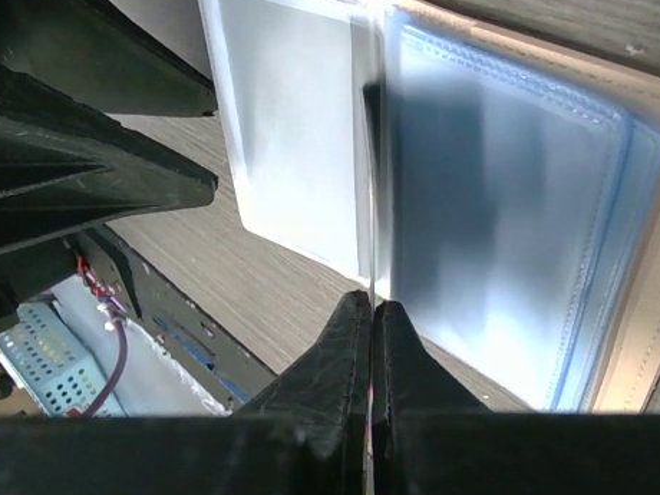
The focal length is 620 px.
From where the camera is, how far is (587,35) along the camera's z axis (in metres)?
0.111

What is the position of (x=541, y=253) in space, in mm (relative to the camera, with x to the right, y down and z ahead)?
(49, 1, 140)

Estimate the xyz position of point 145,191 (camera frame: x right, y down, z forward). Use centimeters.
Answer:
(-5.9, -1.8, 20.6)

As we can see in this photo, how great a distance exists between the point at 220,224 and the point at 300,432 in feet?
0.865

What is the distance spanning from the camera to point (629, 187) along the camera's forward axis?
11.5 cm

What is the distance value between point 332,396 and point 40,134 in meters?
0.127

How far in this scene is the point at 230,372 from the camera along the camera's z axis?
41.7 cm

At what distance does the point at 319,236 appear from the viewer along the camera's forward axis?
20.5 cm

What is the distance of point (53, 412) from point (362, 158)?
773mm

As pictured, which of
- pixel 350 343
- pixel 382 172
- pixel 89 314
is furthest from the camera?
pixel 89 314

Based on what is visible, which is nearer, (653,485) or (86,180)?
(653,485)

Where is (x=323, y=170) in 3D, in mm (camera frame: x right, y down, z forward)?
(-1, -23, 186)

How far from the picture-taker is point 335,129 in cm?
17.3

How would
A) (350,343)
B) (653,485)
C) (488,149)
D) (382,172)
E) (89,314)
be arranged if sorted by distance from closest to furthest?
(653,485) < (350,343) < (488,149) < (382,172) < (89,314)

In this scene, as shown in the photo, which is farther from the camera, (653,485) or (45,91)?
(45,91)

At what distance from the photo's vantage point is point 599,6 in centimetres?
10.7

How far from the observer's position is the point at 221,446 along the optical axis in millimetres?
34

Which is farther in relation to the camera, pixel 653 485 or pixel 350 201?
pixel 350 201

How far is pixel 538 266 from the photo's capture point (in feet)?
0.469

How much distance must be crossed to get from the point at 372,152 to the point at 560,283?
59 millimetres

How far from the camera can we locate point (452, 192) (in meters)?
0.153

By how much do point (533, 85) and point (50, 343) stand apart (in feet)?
2.900

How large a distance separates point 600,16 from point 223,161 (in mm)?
178
